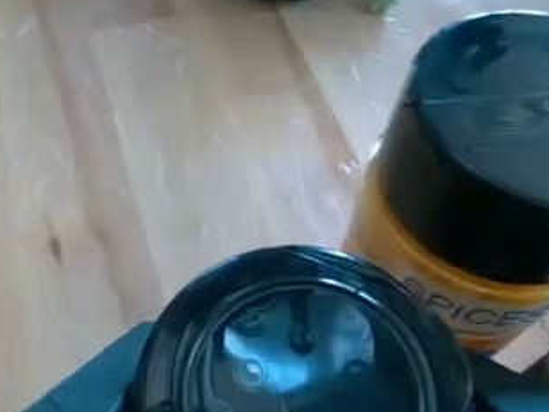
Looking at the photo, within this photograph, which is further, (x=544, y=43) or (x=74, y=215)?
(x=74, y=215)

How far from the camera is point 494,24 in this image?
0.344 feet

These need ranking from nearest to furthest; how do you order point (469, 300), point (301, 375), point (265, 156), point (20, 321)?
1. point (301, 375)
2. point (469, 300)
3. point (20, 321)
4. point (265, 156)

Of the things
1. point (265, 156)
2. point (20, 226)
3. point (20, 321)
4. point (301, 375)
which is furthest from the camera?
point (265, 156)

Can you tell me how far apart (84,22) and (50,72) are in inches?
1.34

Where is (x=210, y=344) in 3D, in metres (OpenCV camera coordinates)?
(-0.009, 0.019, 0.076)

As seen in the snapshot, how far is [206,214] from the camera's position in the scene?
0.210 meters

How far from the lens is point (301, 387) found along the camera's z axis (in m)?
0.074

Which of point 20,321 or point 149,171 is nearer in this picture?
point 20,321

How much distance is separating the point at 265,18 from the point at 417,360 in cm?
22.6

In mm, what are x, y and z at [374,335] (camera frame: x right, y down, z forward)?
(13, 17, 77)

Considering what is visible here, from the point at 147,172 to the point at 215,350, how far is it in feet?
0.498

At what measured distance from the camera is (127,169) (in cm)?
21.9

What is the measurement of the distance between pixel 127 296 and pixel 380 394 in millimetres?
132

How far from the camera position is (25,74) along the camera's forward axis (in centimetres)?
24.4

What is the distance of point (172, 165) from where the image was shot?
0.221 meters

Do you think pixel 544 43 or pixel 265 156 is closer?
pixel 544 43

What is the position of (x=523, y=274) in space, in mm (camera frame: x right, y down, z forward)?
(40, 11, 96)

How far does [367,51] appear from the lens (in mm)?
266

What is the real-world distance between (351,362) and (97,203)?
0.155 metres

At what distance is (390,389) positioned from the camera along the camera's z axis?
7.3 cm

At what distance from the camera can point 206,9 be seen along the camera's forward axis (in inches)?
10.81

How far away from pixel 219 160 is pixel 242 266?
146 mm
